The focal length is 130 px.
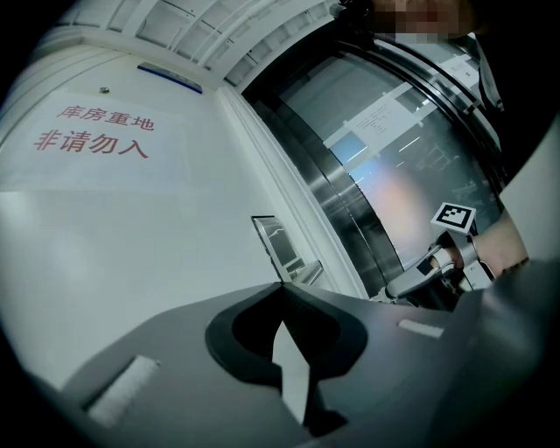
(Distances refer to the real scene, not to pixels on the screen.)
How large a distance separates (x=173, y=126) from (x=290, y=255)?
0.349 meters

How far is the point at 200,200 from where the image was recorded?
165mm

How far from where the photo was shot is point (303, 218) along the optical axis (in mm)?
315

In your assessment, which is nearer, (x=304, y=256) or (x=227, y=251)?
(x=227, y=251)

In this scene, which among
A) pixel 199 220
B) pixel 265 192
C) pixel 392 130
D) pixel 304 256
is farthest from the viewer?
pixel 392 130

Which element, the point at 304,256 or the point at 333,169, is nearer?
the point at 304,256

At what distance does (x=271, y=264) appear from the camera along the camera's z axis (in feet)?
0.674

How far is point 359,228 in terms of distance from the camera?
59.5 centimetres

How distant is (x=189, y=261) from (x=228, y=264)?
47 millimetres

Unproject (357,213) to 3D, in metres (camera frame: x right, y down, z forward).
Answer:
(0.370, -0.042, 0.599)

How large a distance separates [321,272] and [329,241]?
0.151m

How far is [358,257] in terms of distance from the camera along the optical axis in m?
0.589

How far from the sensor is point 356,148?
578 mm

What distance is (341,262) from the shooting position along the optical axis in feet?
1.042

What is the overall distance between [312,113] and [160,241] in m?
0.974

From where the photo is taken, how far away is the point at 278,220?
11.43 inches

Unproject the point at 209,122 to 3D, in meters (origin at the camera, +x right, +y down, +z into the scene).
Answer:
(-0.205, -0.282, 0.292)
